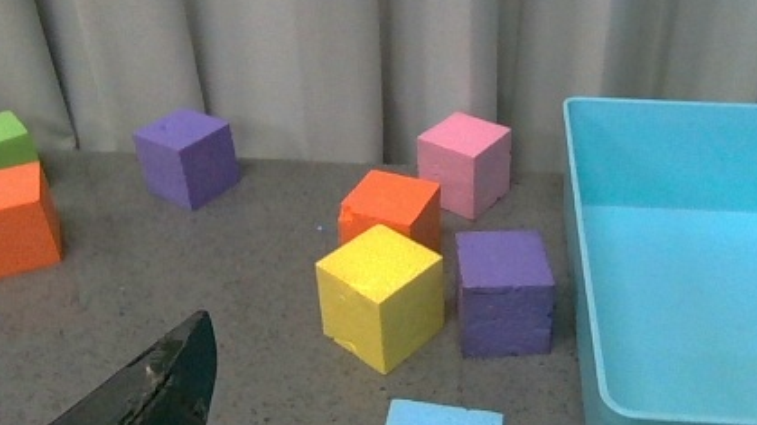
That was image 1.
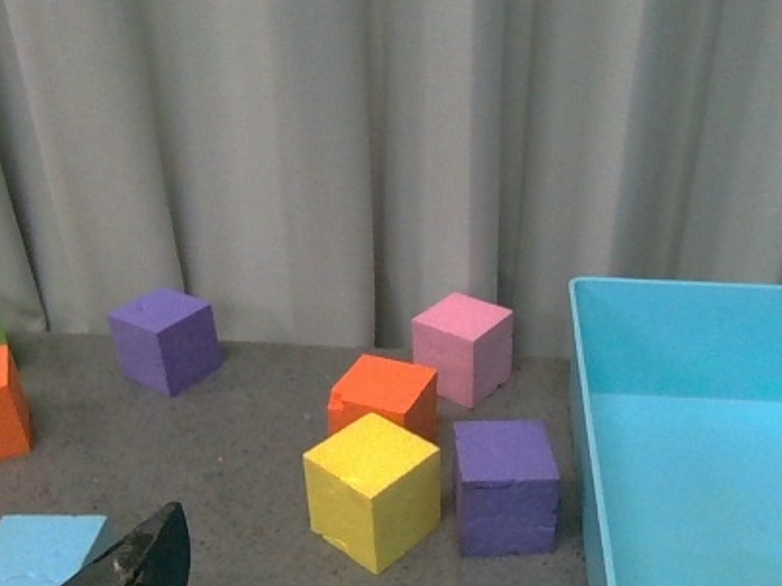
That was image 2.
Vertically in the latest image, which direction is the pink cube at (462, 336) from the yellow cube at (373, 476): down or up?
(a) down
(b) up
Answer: (b) up
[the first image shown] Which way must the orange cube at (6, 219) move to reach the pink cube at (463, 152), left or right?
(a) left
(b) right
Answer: (b) right
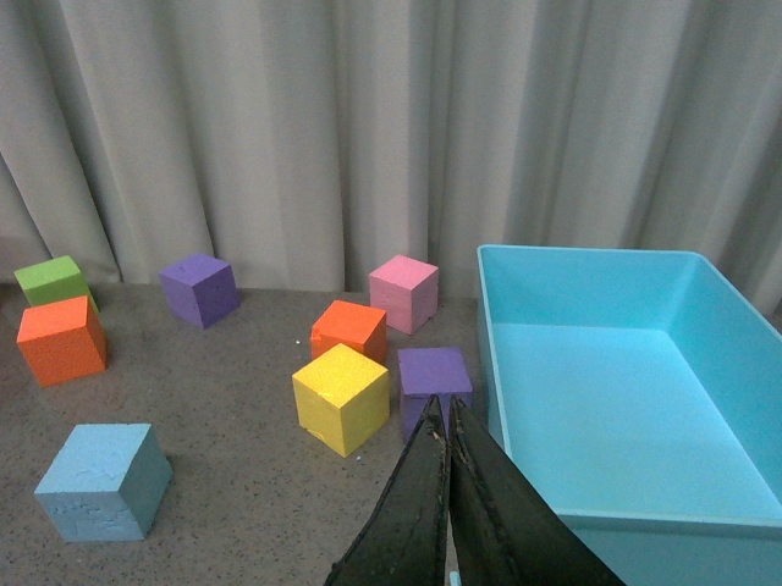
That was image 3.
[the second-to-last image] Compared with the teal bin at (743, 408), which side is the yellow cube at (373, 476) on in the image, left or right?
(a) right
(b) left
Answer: (b) left
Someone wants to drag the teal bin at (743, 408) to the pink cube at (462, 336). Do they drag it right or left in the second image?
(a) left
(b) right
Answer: (a) left
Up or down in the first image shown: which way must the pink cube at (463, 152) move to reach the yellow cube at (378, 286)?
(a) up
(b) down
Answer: (b) down
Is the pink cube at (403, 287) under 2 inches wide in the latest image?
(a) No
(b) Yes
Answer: (a) No
